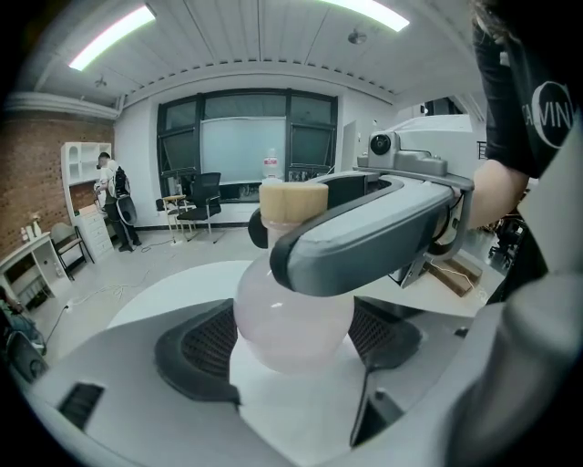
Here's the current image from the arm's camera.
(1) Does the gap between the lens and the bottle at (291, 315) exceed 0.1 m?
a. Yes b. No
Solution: b
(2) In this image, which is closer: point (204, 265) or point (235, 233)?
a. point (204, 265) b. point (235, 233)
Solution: a
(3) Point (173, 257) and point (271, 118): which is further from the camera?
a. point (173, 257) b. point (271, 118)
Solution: b
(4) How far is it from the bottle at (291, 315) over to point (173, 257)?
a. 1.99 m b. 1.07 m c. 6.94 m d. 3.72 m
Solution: a
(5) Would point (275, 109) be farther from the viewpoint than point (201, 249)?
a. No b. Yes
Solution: b
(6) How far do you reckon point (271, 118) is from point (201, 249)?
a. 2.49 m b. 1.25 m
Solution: a
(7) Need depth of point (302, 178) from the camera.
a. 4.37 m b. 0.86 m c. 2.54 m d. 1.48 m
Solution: c
